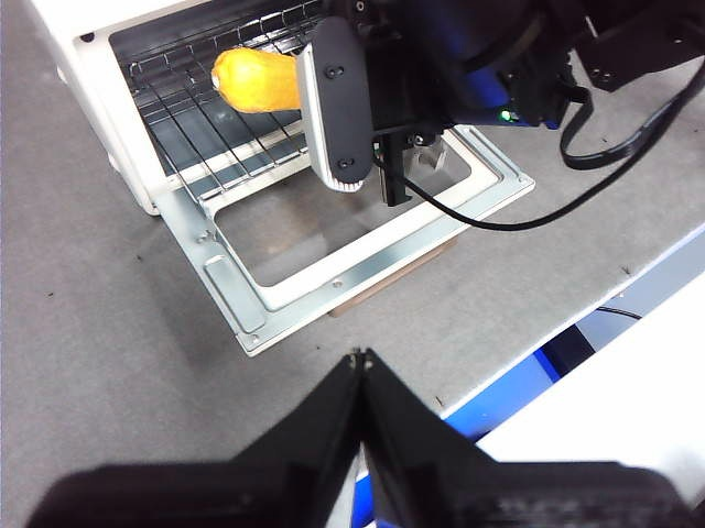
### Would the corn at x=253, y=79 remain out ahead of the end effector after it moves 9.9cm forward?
yep

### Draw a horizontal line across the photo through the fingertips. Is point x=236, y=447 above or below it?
Point x=236, y=447 appears below the fingertips in the photo.

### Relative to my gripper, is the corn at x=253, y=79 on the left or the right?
Left, no doubt.

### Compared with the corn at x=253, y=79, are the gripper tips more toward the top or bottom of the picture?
The gripper tips are closer to the bottom edge than the corn at x=253, y=79.

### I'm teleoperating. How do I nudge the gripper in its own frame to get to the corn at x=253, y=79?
The gripper should go 6.4cm to the left, 7.0cm up and 21.1cm forward.

